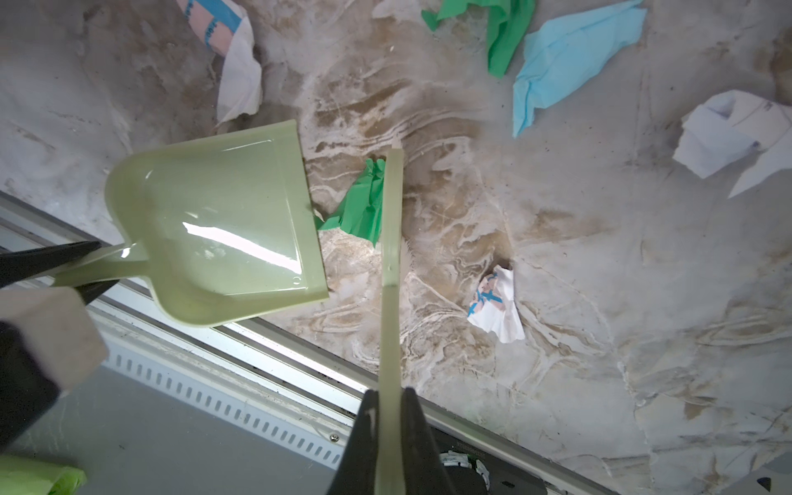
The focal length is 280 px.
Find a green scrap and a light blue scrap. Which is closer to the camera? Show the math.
Green scrap: at (359, 213), depth ≈ 19.9 cm
Light blue scrap: at (567, 50), depth ≈ 14.9 cm
Compare the depths: 14.9 < 19.9
Closer: light blue scrap
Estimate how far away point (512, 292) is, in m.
0.220
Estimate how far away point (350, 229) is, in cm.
20.5
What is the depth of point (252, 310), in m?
0.225
